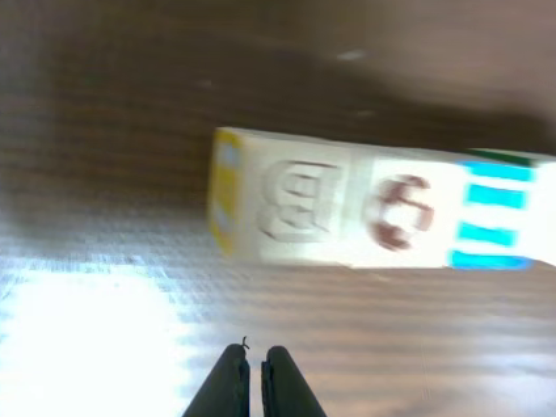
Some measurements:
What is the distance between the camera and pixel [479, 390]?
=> It's 20.5 cm away.
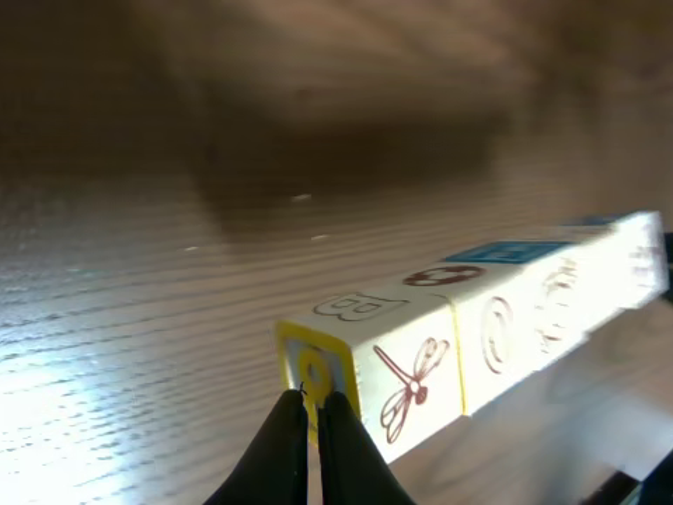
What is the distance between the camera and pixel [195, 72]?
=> It's 13.1 cm away.
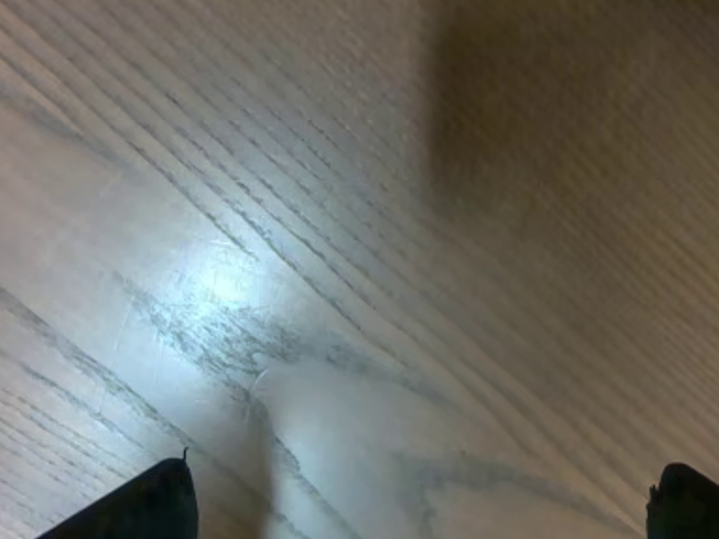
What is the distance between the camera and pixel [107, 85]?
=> It's 20.8 cm away.
